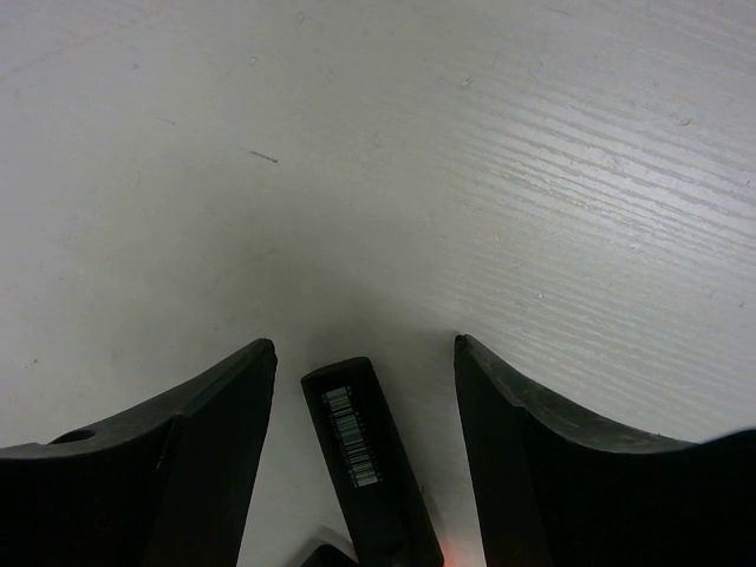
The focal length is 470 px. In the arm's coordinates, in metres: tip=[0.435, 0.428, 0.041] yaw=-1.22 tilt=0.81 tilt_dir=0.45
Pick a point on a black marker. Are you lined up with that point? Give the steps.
Black marker: at (373, 481)
Spot straight below the gripper: (365, 344)
Gap right in the picture ≈ 0.004 m
Gap up in the picture ≈ -0.042 m
Picture right, in the arm's axes = (cos(yaw), sin(yaw)) = (cos(-1.22), sin(-1.22)) = (0.344, -0.939)
Picture up, in the arm's axes = (-sin(yaw), cos(yaw)) = (0.939, 0.344)
Move = gap right * picture right + gap up * picture up = 0.004 * (0.344, -0.939) + (-0.042) * (0.939, 0.344) = (-0.038, -0.018) m
Target = tip + move = (0.435, 0.428) + (-0.038, -0.018) = (0.397, 0.410) m
Distance to move = sqrt((-0.038)^2 + (-0.018)^2) = 0.042 m
Lined up (within 0.02 m)? 0.042 >= 0.02, so no
